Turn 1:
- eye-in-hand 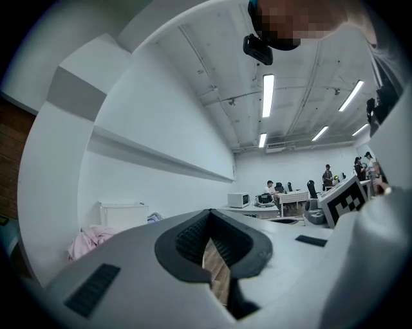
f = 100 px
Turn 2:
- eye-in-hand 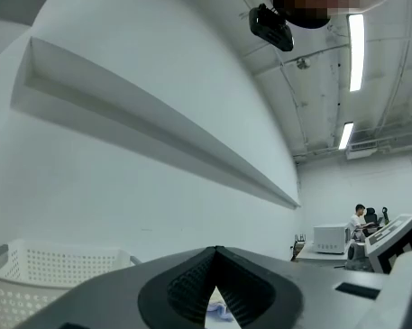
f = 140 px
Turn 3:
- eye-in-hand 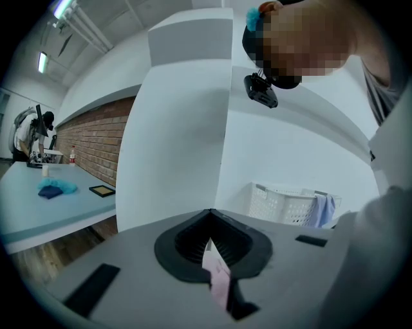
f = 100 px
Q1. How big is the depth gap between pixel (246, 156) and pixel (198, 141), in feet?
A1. Looks like 0.6 ft.

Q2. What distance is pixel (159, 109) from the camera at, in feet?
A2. 1.0 ft or so.

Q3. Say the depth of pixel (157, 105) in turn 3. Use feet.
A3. Its depth is about 1.0 ft.

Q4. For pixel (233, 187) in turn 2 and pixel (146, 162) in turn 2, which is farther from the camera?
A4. Pixel (233, 187) in turn 2 is the farther one.

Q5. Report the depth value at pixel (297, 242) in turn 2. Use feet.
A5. That's 9.7 ft.

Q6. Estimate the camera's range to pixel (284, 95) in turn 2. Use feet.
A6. Approximately 6.9 ft.

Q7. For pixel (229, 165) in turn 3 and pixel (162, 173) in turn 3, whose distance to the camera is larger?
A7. Farther: pixel (229, 165) in turn 3

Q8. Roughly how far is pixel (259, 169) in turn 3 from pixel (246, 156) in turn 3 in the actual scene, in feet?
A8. ~0.3 ft

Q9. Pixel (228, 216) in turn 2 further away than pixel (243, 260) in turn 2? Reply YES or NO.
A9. YES

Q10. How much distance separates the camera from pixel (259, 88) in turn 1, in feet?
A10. Maybe 5.8 ft.

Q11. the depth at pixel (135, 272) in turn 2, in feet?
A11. About 0.2 ft from the camera.

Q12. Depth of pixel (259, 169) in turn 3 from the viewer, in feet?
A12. Its depth is about 1.4 ft.

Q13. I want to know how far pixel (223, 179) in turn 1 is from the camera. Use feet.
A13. Looks like 11.4 ft.

